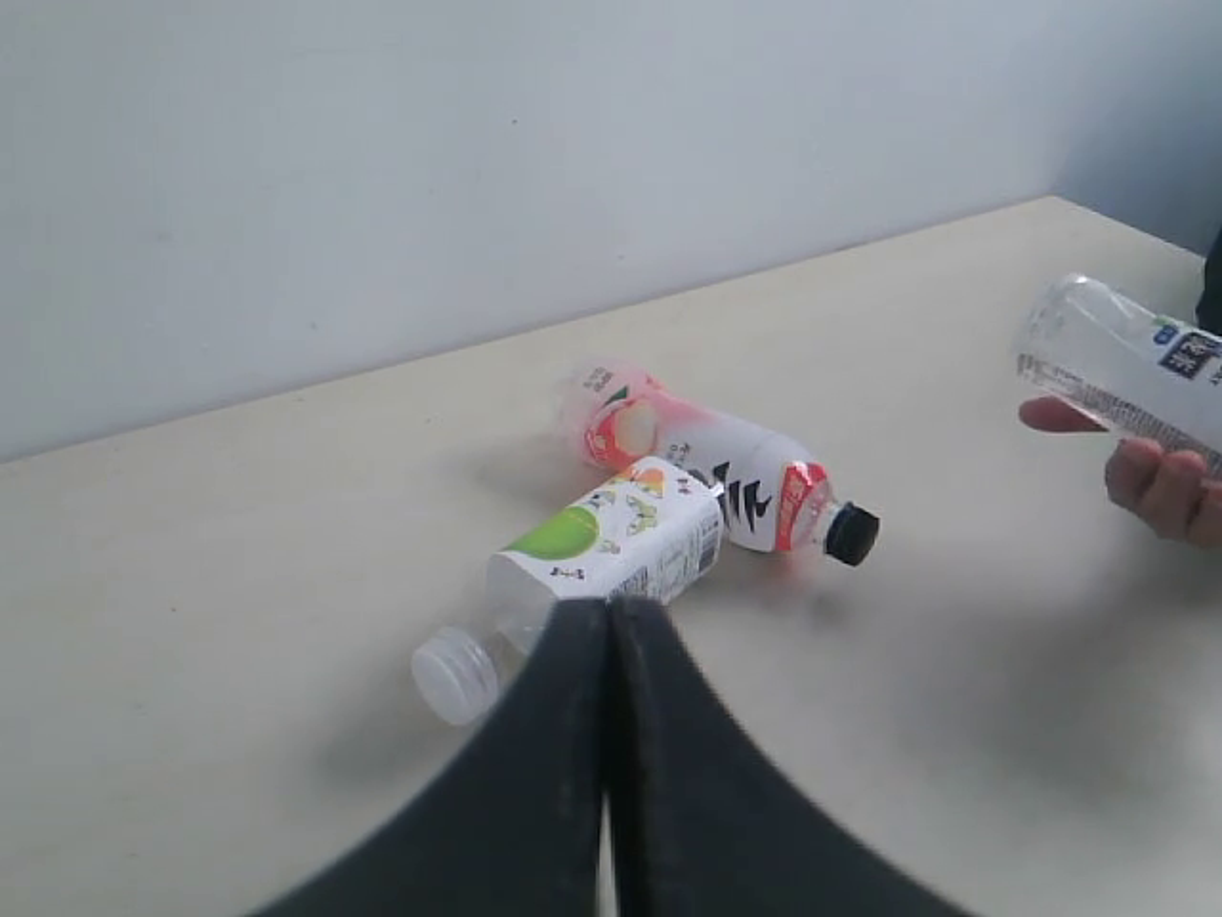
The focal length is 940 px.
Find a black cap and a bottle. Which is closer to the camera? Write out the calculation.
Black cap: at (854, 526), depth ≈ 49.9 cm
Bottle: at (621, 419), depth ≈ 54.9 cm
Compare the depths: 49.9 < 54.9
Closer: black cap
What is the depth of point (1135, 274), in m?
0.85
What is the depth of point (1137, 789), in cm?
42.2
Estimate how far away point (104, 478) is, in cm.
57.2
